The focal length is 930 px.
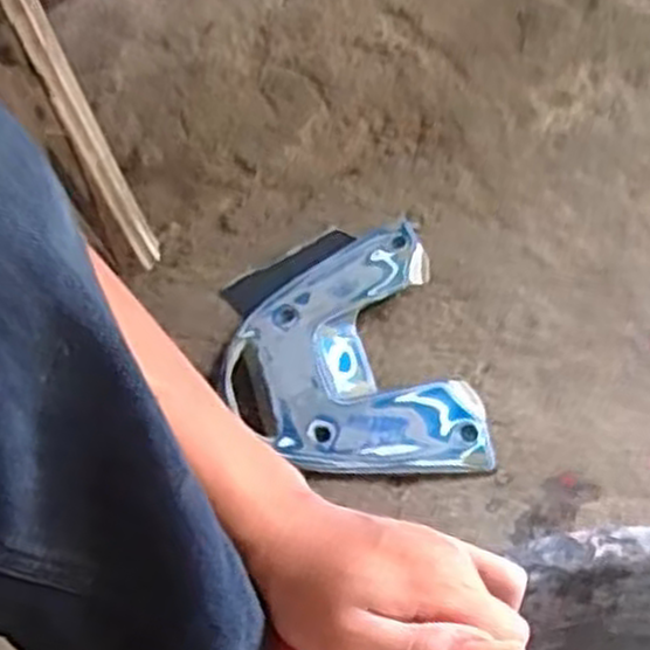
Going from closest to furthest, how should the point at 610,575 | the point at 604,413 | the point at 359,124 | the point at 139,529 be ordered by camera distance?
the point at 139,529
the point at 610,575
the point at 604,413
the point at 359,124

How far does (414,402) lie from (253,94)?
14.02 inches

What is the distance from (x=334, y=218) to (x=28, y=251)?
55.0 cm

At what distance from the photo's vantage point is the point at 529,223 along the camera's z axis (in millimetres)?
764

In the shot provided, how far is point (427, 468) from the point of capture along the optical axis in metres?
0.654

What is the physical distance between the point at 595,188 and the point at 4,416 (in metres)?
0.634

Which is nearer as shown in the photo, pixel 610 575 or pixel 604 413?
pixel 610 575

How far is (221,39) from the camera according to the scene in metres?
0.935

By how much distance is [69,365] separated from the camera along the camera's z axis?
10.23 inches

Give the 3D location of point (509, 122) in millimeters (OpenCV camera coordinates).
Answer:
(163, -176, 818)

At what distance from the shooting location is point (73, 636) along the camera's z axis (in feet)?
1.264

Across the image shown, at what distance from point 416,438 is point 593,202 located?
27.0 centimetres

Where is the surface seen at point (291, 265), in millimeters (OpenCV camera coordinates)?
(-24, -45, 743)

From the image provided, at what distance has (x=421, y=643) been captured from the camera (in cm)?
36.2

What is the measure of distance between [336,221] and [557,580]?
41.1cm

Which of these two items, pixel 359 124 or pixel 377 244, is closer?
pixel 377 244

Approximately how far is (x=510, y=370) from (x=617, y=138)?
0.852ft

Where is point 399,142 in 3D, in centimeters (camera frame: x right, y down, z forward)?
(6.7, -15.7, 81.8)

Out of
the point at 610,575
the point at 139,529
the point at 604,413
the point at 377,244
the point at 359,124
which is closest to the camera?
the point at 139,529

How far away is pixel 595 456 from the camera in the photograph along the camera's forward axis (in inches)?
25.67

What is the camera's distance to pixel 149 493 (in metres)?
0.306

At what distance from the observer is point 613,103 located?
2.723 feet

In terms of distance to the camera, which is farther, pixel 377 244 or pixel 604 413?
pixel 377 244
